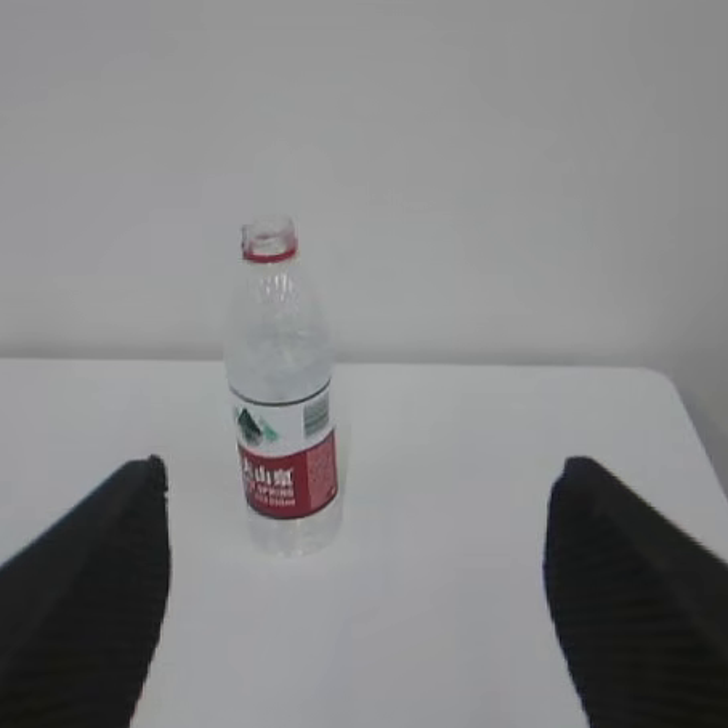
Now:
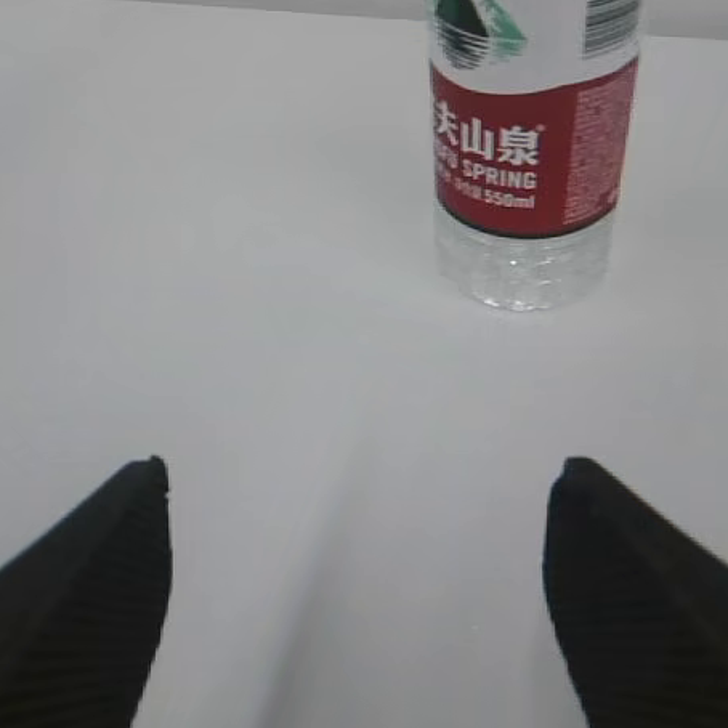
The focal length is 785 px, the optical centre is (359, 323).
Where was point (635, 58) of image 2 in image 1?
[331, 430]
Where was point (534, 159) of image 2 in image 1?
[291, 483]
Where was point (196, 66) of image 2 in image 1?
[75, 409]
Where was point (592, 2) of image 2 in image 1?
[305, 417]
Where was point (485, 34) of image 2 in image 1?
[260, 433]
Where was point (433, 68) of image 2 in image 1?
[239, 444]
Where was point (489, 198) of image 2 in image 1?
[272, 502]
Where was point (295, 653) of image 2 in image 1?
out of view
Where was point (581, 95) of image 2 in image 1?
[308, 453]
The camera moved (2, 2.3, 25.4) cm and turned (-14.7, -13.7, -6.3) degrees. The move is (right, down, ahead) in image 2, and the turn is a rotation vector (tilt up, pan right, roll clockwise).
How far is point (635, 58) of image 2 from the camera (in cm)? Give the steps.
Match in image 1: (331, 430)
Lens distortion: small
With the camera's turn undone = (331, 430) rotated by (14.7, 13.7, 6.3) degrees = (521, 234)
Shift in y = 234 − 58 = 176 px
Pixels from centre = 234 − 323 = -89 px
Depth = (focal length × move down − pixels from centre × move ahead) / shift = (785 × 2.3 − (-89) × 25.4) / 176 = (1805.5 − (-2260.6)) / 176 = 4066.1 / 176 = 23.1 cm
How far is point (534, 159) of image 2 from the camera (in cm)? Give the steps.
Match in image 1: (291, 483)
Lens distortion: small
With the camera's turn undone = (291, 483) rotated by (14.7, 13.7, 6.3) degrees = (474, 281)
Shift in y = 281 − 159 = 122 px
Pixels from centre = 281 − 323 = -42 px
Depth = (focal length × move down − pixels from centre × move ahead) / shift = (785 × 2.3 − (-42) × 25.4) / 122 = (1805.5 − (-1066.8)) / 122 = 2872.3 / 122 = 23.5 cm
